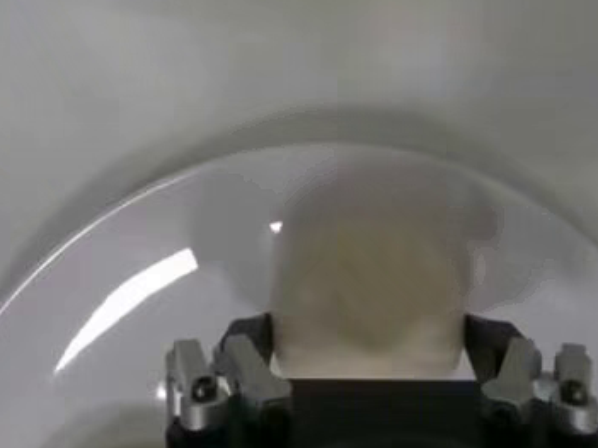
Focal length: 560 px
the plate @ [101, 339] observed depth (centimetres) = 23.6
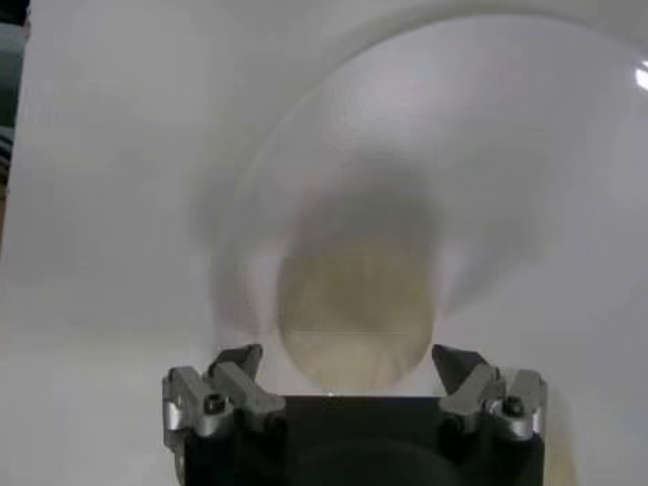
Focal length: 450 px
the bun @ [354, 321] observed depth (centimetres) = 25.4
